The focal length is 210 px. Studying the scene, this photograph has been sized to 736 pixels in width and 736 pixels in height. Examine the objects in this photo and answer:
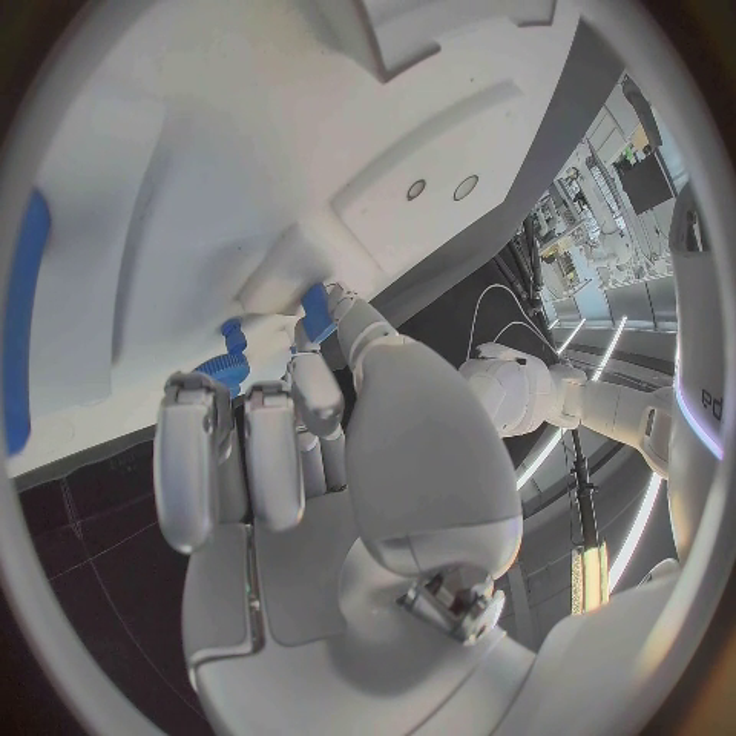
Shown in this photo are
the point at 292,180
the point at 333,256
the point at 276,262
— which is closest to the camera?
the point at 292,180

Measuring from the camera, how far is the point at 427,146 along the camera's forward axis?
69mm

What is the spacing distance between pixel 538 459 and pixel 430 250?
2.829 meters

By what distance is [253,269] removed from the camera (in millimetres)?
92

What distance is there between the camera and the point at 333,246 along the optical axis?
11.2cm

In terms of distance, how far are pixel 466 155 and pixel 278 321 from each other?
161 millimetres

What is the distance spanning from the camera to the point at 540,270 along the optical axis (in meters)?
0.477

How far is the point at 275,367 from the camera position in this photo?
0.255m

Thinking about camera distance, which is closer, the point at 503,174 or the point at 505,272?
the point at 503,174

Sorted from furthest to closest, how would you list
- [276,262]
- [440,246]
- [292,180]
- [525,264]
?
[525,264] > [440,246] > [276,262] > [292,180]

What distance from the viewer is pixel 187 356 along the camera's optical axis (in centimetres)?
11.0

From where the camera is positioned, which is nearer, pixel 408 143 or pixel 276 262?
pixel 408 143

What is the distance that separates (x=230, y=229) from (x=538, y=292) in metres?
0.772

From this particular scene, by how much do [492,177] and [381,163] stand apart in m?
0.114

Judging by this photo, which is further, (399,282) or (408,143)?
(399,282)

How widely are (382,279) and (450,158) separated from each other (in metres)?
0.126

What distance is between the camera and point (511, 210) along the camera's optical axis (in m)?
0.239

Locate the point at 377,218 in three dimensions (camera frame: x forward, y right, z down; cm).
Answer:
(10.4, 0.9, -6.7)

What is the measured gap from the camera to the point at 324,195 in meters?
0.079

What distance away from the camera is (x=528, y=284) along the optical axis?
0.533m

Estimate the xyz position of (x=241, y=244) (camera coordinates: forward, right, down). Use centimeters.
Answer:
(7.4, -5.2, -4.3)

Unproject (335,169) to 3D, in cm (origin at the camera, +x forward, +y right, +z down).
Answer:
(6.9, -1.1, -6.5)

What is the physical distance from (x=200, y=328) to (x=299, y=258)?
0.224 feet
